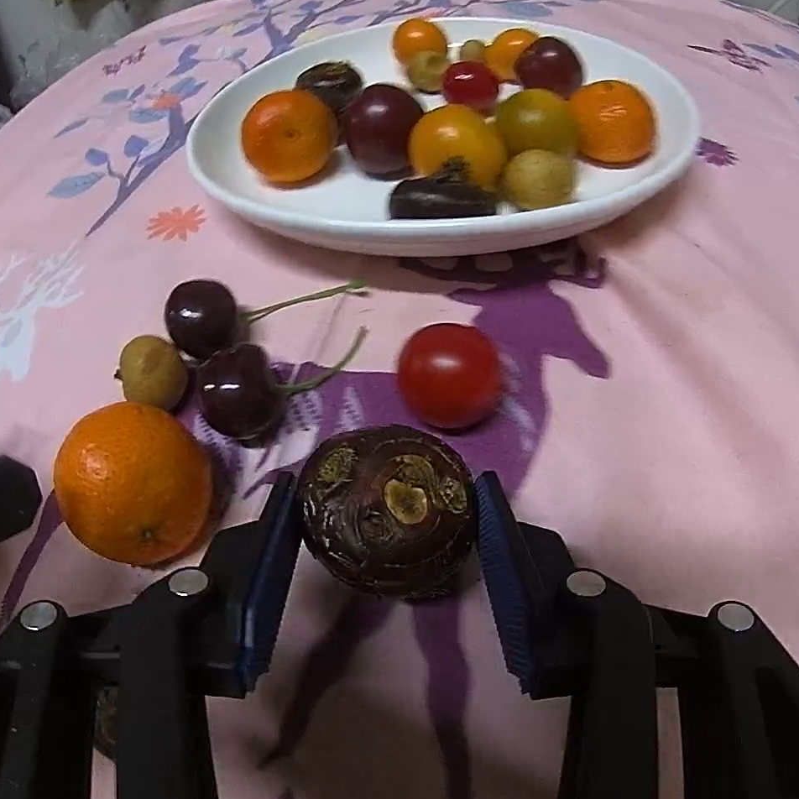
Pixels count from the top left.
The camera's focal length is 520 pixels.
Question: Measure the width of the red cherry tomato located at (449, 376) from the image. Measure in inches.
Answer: I'd say 1.1in.

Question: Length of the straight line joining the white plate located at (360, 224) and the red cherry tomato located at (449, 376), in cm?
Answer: Approximately 5.7cm.

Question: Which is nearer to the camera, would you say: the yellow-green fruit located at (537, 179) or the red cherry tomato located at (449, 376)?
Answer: I'd say the red cherry tomato.

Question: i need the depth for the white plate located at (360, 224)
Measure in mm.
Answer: Somewhere near 159mm.

